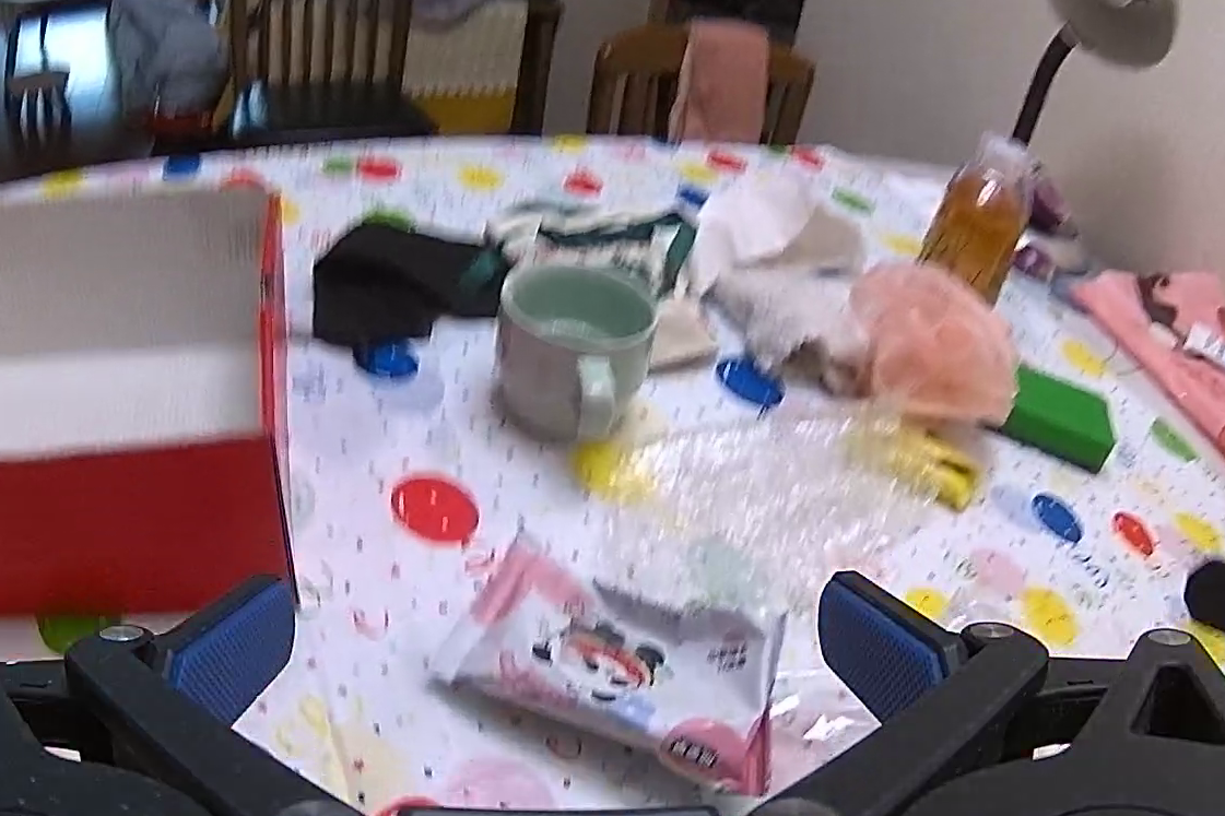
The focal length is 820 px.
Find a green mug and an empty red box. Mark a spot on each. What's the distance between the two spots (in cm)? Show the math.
Green mug: pixel (578, 357), depth ≈ 41.1 cm
Empty red box: pixel (21, 499), depth ≈ 25.9 cm
Gap across the image ≈ 22.0 cm
Depth gap = 41.1 − 25.9 = 15.2 cm
Straight-line distance = √(gap across the image² + depth gap²) = √(22.0² + 15.2²) = 26.7 cm
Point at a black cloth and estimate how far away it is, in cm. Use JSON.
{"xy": [381, 292], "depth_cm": 53.3}
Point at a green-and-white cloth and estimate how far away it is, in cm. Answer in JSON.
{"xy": [600, 237], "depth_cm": 56.6}
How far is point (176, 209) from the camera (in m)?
0.418
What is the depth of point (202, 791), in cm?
6.4
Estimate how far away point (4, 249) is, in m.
0.395
